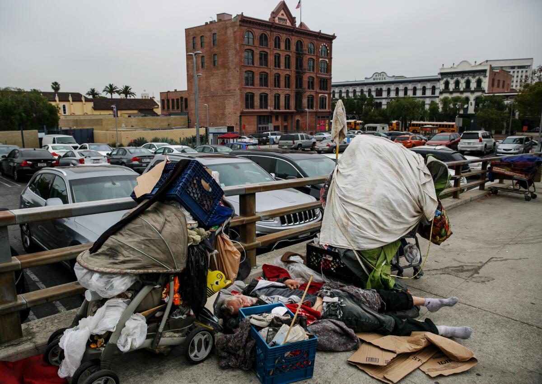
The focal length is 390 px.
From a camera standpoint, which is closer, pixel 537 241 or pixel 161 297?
pixel 161 297

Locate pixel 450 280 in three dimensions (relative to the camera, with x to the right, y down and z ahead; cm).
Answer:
(240, 119, 528)

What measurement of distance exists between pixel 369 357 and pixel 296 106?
7436 centimetres

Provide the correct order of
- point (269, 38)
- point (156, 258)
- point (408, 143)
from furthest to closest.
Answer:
point (269, 38), point (408, 143), point (156, 258)

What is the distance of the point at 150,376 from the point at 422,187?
3567 millimetres

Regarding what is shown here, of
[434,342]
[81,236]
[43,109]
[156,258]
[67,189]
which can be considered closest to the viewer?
[156,258]

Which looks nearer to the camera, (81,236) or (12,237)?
(81,236)

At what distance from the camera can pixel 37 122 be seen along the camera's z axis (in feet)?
170

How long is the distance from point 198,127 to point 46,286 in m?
30.1

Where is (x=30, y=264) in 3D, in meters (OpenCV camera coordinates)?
(-1.97, 0.59, 3.21)

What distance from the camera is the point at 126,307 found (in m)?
2.86

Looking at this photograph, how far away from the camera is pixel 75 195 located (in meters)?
6.75

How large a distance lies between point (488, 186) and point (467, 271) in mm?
8932

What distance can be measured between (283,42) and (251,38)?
7.05 metres

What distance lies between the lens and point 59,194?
22.8 feet

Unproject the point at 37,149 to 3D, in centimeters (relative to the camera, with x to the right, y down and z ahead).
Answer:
(-1278, -233, 2148)

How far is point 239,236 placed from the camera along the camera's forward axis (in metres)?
5.26

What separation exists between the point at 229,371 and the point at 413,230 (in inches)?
114

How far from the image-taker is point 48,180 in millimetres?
7559

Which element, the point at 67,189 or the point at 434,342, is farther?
the point at 67,189

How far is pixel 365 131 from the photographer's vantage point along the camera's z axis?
196 ft

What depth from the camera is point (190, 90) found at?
73.1 metres

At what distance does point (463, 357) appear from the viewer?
3367 millimetres
